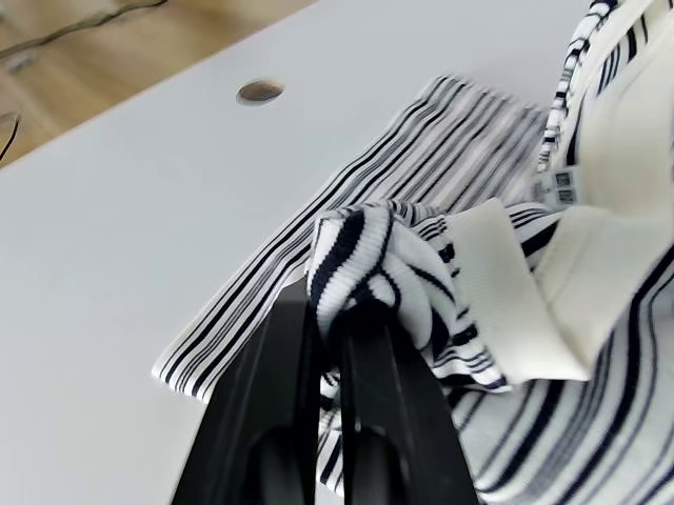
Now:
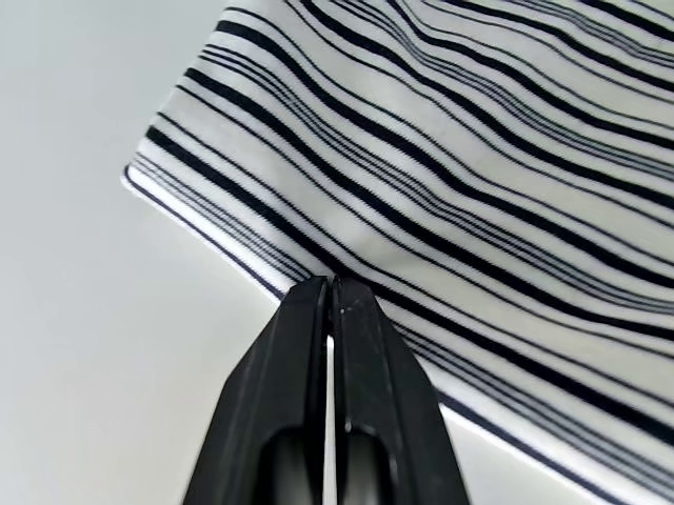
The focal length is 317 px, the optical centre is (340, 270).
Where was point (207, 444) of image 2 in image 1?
on the gripper
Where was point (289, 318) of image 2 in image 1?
on the gripper
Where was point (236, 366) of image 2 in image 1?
on the gripper
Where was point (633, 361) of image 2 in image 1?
out of view
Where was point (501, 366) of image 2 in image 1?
out of view
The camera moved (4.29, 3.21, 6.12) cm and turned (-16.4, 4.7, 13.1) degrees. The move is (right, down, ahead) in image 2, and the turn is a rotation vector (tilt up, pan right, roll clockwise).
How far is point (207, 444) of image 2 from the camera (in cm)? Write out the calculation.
In image 1: it moves with the camera, so can't triangulate
Estimated depth ≈ 5.3 cm
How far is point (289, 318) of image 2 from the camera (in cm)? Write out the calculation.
In image 1: it moves with the camera, so can't triangulate
Estimated depth ≈ 6.8 cm
